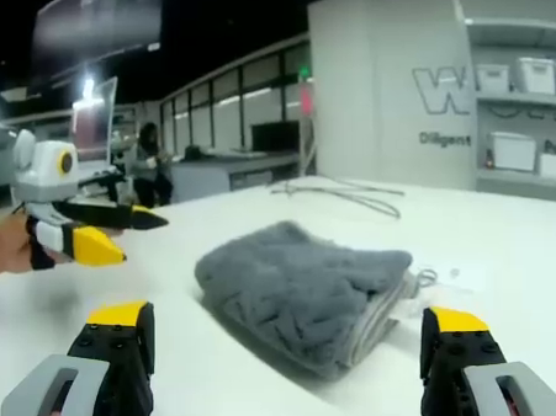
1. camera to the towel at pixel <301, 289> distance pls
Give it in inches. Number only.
7.6
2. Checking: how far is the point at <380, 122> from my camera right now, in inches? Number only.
92.4
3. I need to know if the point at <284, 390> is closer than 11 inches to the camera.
yes
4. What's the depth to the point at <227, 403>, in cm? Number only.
14.6
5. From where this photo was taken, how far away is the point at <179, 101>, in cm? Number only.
499.4
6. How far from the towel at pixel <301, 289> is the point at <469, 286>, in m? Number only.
0.218
